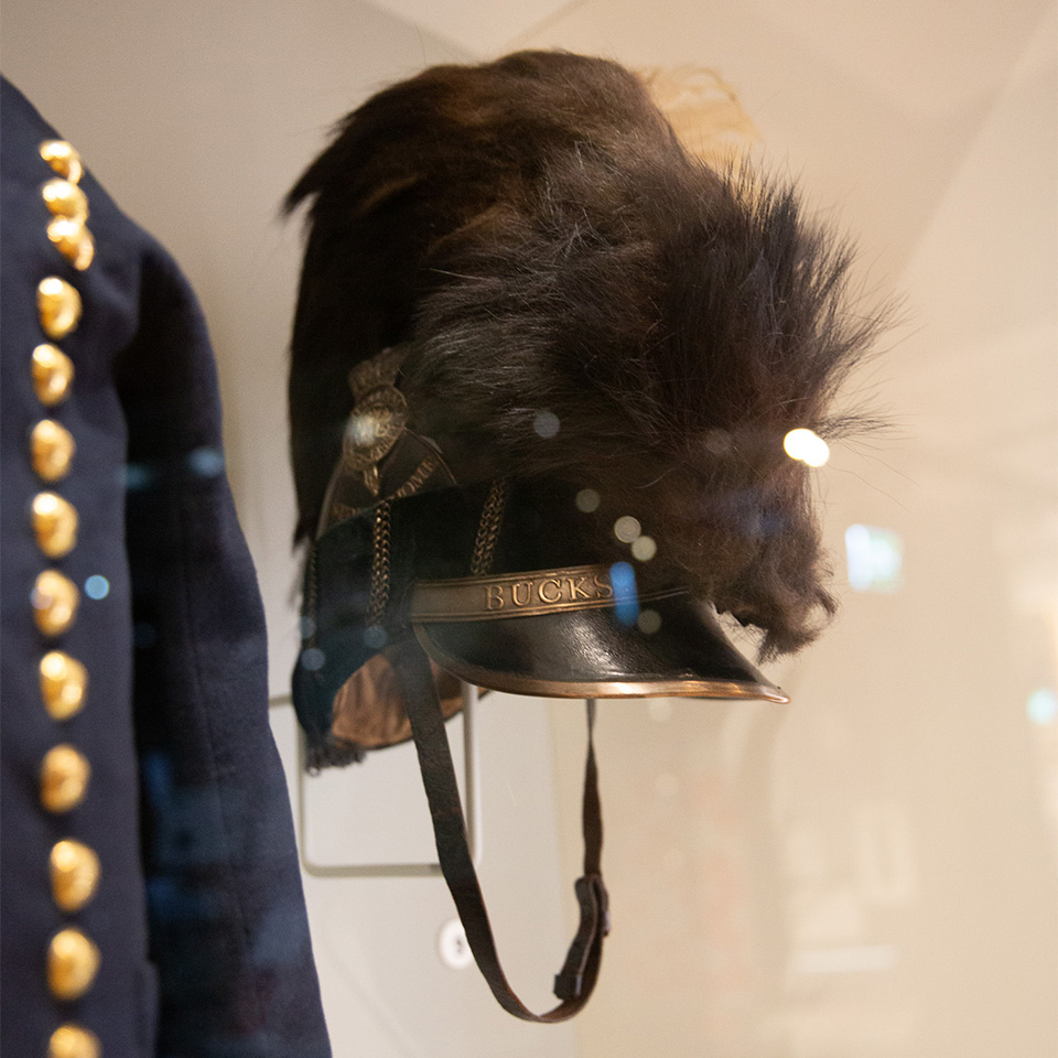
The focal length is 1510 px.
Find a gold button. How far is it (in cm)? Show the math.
Pixel: (72, 964)
Endpoints: (68, 999), (74, 929)
Size in the image = √((74 - 68)² + (999 - 929)²) = 70 px
True size ≈ 2.3 cm
Distance from the camera = focal length × true size / size in the image = 1510 × 2.3 / 70 = 49.6 cm
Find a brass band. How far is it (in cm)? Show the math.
Pixel: (519, 594)
Endpoints: (411, 603), (682, 590)
Size in the image = √((682 - 411)² + (603 - 590)²) = 271 px
True size ≈ 13.1 cm
Distance from the camera = focal length × true size / size in the image = 1510 × 13.1 / 271 = 73.0 cm
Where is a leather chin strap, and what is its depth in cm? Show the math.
Pixel: (463, 865)
Endpoints: (393, 647), (582, 1004)
Size in the image = √((582 - 393)² + (1004 - 647)²) = 404 px
True size ≈ 19.8 cm
Distance from the camera = focal length × true size / size in the image = 1510 × 19.8 / 404 = 74.0 cm
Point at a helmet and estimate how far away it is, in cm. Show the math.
Pixel: (546, 422)
Endpoints: (513, 1011), (572, 58)
Size in the image = √((572 - 513)² + (1011 - 58)²) = 955 px
True size ≈ 46.6 cm
Distance from the camera = focal length × true size / size in the image = 1510 × 46.6 / 955 = 73.7 cm
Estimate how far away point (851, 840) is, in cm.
93.9
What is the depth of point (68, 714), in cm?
50.5
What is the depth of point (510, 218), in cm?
74.8
